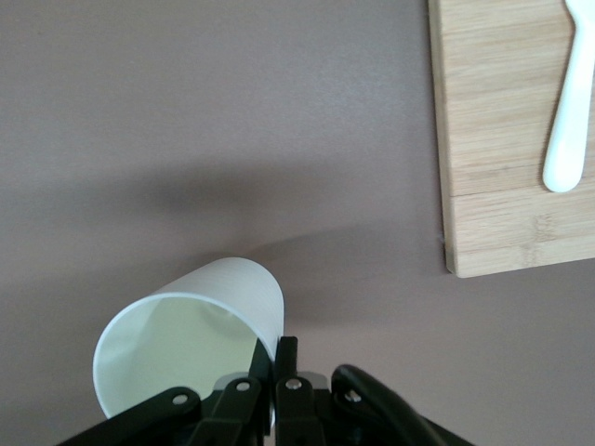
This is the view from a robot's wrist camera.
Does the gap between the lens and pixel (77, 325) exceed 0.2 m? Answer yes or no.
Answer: Yes.
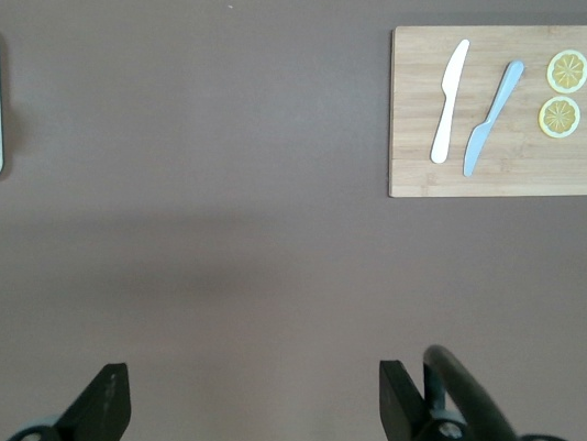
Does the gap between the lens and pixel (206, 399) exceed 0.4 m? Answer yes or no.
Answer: Yes.
